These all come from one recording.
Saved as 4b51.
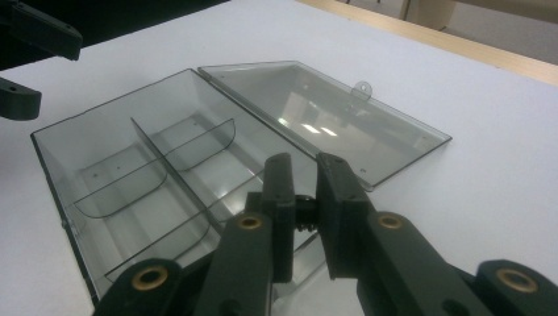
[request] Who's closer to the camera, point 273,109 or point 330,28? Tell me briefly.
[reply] Point 273,109 is nearer.
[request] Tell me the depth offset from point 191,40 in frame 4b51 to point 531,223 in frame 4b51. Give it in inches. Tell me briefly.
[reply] That's about -8.3 in.
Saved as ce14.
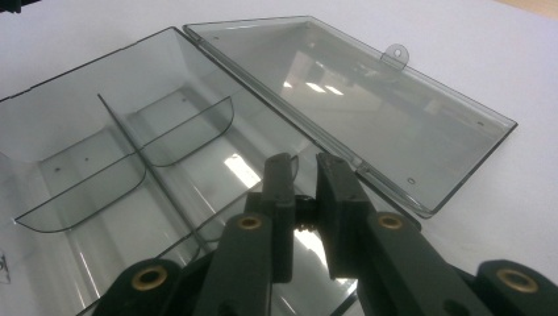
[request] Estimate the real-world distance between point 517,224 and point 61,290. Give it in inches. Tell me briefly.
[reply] My estimate is 8.9 in.
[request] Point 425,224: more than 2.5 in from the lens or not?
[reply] yes
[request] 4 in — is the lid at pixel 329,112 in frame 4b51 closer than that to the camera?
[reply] no
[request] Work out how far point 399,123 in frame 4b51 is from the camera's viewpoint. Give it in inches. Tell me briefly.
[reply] It's roughly 9.9 in from the lens.
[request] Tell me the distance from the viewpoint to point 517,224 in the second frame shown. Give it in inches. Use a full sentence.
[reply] The camera is 5.6 in from point 517,224 in the second frame shown.
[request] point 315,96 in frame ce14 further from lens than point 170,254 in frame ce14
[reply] yes
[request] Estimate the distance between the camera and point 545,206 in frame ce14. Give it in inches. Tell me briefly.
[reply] Roughly 5.8 in.
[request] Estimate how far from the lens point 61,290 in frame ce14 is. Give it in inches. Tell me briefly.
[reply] About 5.3 in.
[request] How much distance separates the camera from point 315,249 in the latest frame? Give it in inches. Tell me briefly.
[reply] Its depth is about 5.5 in.
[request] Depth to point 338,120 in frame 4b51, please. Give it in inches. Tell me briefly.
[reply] Depth: 10.2 in.
